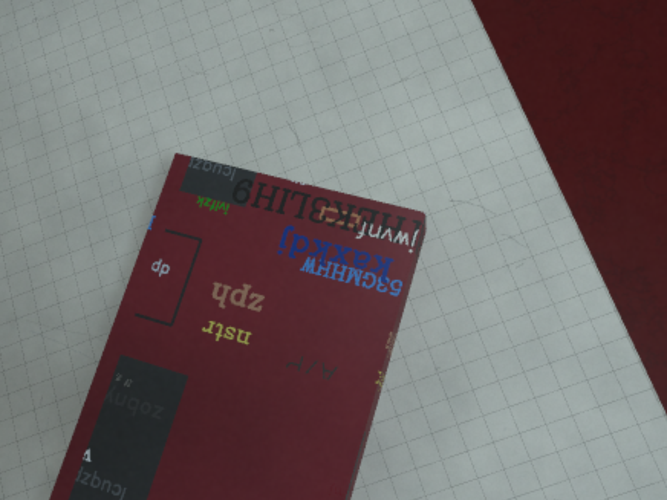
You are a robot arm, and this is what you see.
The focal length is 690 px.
camera to the point at (644, 357) distance pls
(Unit: cm) Round it.
116
Measure the book at pixel (240, 360) to the point at (248, 442), straight line. (Unit: cm) Round it.
4
The point at (312, 35) and the book at pixel (240, 360): which one is nearer to the camera?
book at pixel (240, 360)
Of the point at (74, 214) and the point at (497, 441), is the latter farther from the camera? Yes or no?
No
The point at (560, 153) is how far from the camera in cm? Round it.
126
What's the distance between the point at (312, 35) and the point at (560, 153) in cm? Round it.
98
Note to self: check how much farther the point at (291, 165) is from the camera than the point at (248, 442). (Unit: cm) Round it.
6
